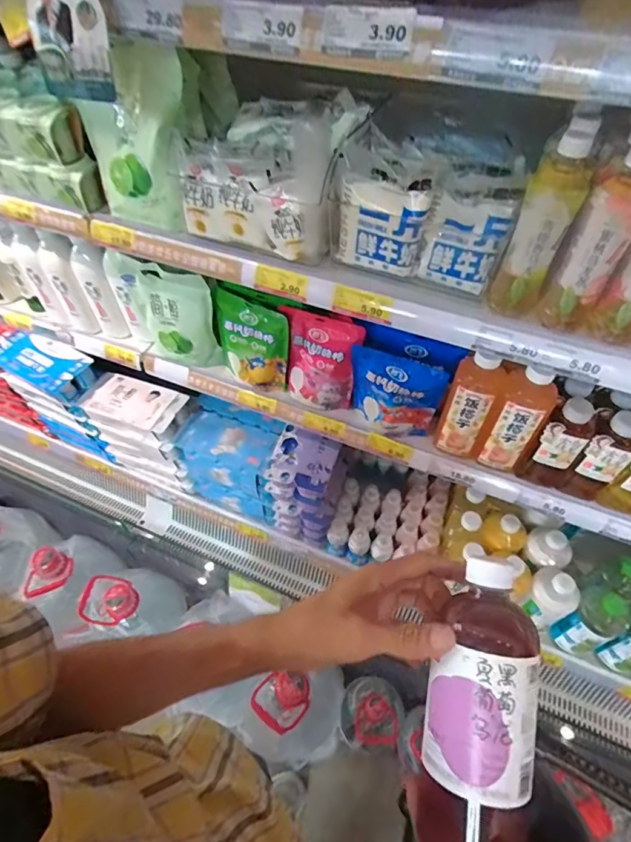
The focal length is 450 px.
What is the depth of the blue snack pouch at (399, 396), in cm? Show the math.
Edge pixels: (352, 386), (448, 386)
Actual size ~ 17.1 cm
Apparent size = 448 - 352 = 96 px
Distance from the camera = focal length * actual size / apparent size = 450 * 17.1 / 96 = 80.2 cm
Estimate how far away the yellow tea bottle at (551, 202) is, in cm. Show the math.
Edge pixels: (593, 114), (499, 312)
Actual size ~ 26.1 cm
Apparent size = sqrt((593 - 499)**2 + (312 - 114)**2) = 219 px
Distance from the camera = focal length * actual size / apparent size = 450 * 26.1 / 219 = 53.6 cm
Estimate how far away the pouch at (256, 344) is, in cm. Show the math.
Edge pixels: (217, 285), (284, 390)
Actual size ~ 24.0 cm
Apparent size = sqrt((284 - 217)**2 + (390 - 285)**2) = 125 px
Distance from the camera = focal length * actual size / apparent size = 450 * 24.0 / 125 = 86.4 cm
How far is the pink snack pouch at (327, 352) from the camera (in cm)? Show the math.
Edge pixels: (322, 314), (322, 409)
Actual size ~ 17.8 cm
Apparent size = 409 - 314 = 95 px
Distance from the camera = focal length * actual size / apparent size = 450 * 17.8 / 95 = 84.3 cm
